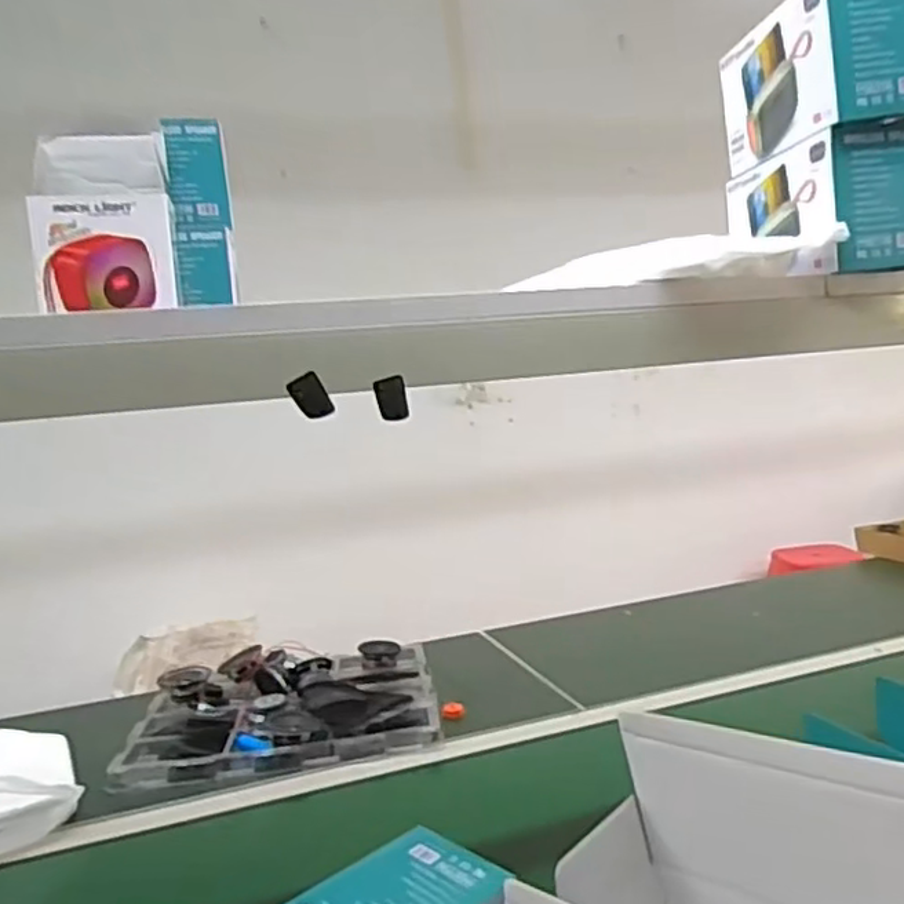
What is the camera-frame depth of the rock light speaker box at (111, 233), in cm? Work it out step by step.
Opposite edges: (102, 135), (102, 311)
Real size across the line of sight ≈ 13.5 cm
Size in the image = 311 - 135 = 176 px
Focal length ≈ 830 px
Distance = focal length × real size / size in the image = 830 × 13.5 / 176 = 63.7 cm
